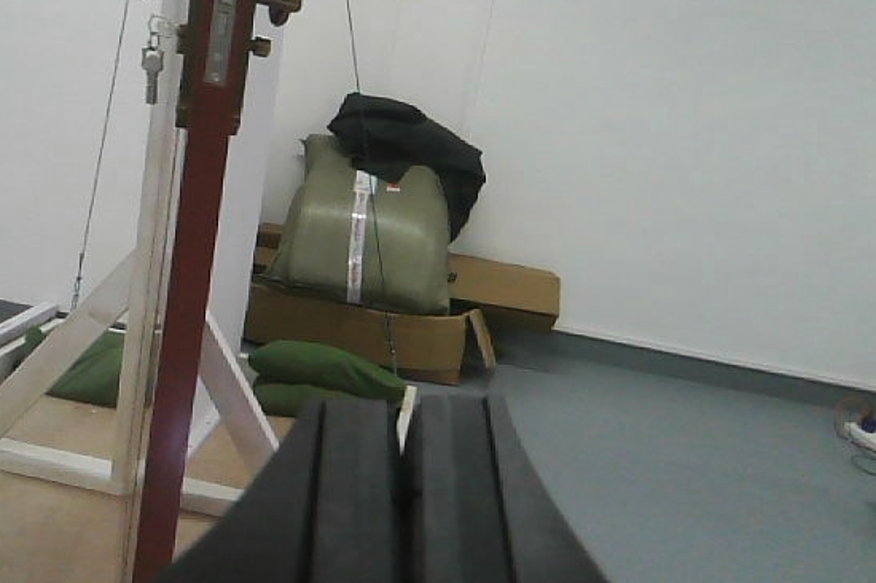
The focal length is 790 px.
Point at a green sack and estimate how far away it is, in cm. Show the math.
Pixel: (311, 363)
Edge pixels: (324, 387), (332, 346)
Span in pixels = √((332 − 324)² + (387 − 346)²) = 42 px
Real span ≈ 11.8 cm
Distance = focal length × real span ÷ span in pixels = 790 × 11.8 ÷ 42 = 222.0 cm
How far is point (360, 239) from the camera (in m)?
2.655
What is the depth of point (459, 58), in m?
3.062
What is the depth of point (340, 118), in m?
2.887
